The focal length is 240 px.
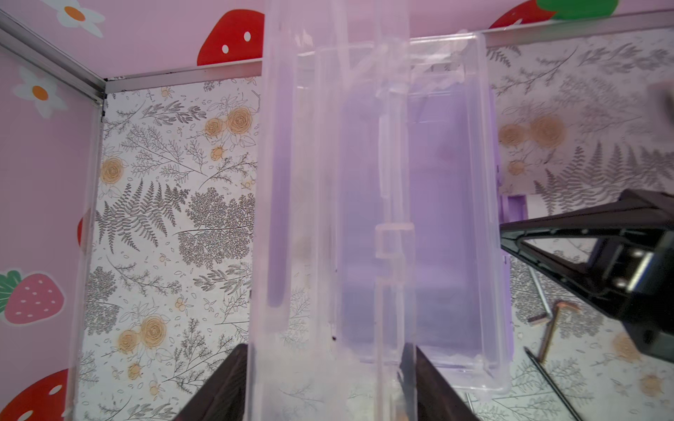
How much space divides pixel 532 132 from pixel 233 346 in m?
0.460

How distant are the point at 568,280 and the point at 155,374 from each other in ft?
1.519

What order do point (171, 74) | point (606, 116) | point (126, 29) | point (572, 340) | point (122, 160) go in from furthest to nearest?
point (171, 74), point (122, 160), point (126, 29), point (606, 116), point (572, 340)

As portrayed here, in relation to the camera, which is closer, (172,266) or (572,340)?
(572,340)

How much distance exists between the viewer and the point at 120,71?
390 mm

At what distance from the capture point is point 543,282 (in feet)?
0.923

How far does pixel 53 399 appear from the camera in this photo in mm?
329

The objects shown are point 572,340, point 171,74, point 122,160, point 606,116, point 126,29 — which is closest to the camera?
point 572,340

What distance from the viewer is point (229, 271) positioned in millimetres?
317

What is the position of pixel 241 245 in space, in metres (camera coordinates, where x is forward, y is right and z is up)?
(0.321, -0.134, -0.046)

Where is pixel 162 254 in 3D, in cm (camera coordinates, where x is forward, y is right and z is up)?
(33.0, -25.4, -5.9)

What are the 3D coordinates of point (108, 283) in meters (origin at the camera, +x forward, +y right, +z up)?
(0.330, -0.339, -0.101)

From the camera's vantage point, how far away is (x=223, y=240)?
0.325 meters

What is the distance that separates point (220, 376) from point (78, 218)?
0.513m

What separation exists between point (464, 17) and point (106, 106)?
55.6 centimetres

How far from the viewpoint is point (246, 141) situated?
1.134ft

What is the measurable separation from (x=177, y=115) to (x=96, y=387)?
0.386 metres

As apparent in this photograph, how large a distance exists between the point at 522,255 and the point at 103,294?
51.4 centimetres

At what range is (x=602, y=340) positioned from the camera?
267 millimetres

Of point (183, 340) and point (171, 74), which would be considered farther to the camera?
point (171, 74)

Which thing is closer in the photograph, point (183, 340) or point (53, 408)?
point (183, 340)

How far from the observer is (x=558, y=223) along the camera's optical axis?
174 mm

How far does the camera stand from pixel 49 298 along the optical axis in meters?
0.337
